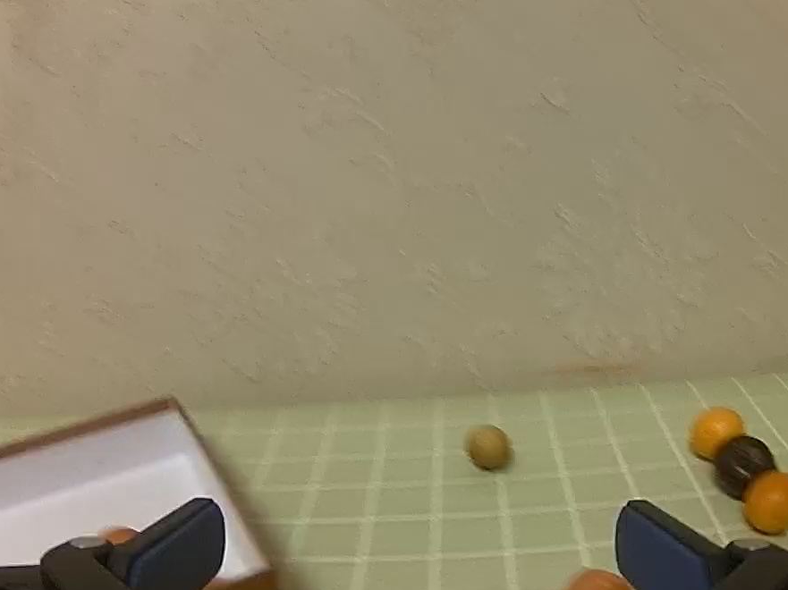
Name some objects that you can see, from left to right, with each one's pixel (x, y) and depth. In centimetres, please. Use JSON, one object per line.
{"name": "orange fruit", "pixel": [713, 427], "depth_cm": 36.9}
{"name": "dark brown ball", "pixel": [743, 458], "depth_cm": 33.7}

